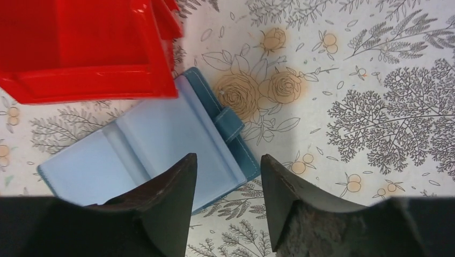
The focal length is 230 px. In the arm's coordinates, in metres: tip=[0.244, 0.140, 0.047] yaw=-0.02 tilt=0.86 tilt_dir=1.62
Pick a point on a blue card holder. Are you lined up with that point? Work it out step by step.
Blue card holder: pixel (171, 128)
Going straight down, the gripper lands at: (231, 154)
Error right in the image: about -0.048 m
Error up in the image: about 0.020 m
Image right, in the arm's axes = (cos(yaw), sin(yaw)) = (cos(-0.02), sin(-0.02)) = (1.000, -0.020)
Image up, in the arm's axes = (-sin(yaw), cos(yaw)) = (0.020, 1.000)
Move = error right * image right + error up * image up = -0.048 * (1.000, -0.020) + 0.020 * (0.020, 1.000) = (-0.048, 0.021) m
Goal = tip + move = (0.244, 0.140) + (-0.048, 0.021) = (0.196, 0.161) m
Distance to move = sqrt((-0.048)^2 + 0.021^2) = 0.052 m
Lined up (within 0.02 m)? 0.052 >= 0.02, so no
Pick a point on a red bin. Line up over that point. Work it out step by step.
Red bin: pixel (86, 48)
Going straight down, the gripper lands at: (231, 154)
Error right in the image: about -0.125 m
Error up in the image: about 0.088 m
Image right, in the arm's axes = (cos(yaw), sin(yaw)) = (cos(-0.02), sin(-0.02)) = (1.000, -0.020)
Image up, in the arm's axes = (-sin(yaw), cos(yaw)) = (0.020, 1.000)
Move = error right * image right + error up * image up = -0.125 * (1.000, -0.020) + 0.088 * (0.020, 1.000) = (-0.123, 0.090) m
Goal = tip + move = (0.244, 0.140) + (-0.123, 0.090) = (0.121, 0.230) m
Distance to move = sqrt((-0.123)^2 + 0.090^2) = 0.152 m
Lined up before moving (within 0.02 m)? 0.152 >= 0.02, so no
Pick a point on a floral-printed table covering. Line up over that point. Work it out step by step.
Floral-printed table covering: pixel (329, 69)
Going straight down, the gripper lands at: (231, 154)
Error right in the image: about 0.078 m
Error up in the image: about 0.068 m
Image right, in the arm's axes = (cos(yaw), sin(yaw)) = (cos(-0.02), sin(-0.02)) = (1.000, -0.020)
Image up, in the arm's axes = (-sin(yaw), cos(yaw)) = (0.020, 1.000)
Move = error right * image right + error up * image up = 0.078 * (1.000, -0.020) + 0.068 * (0.020, 1.000) = (0.079, 0.066) m
Goal = tip + move = (0.244, 0.140) + (0.079, 0.066) = (0.323, 0.206) m
Distance to move = sqrt(0.079^2 + 0.066^2) = 0.103 m
Lined up before moving (within 0.02 m)? 0.103 >= 0.02, so no
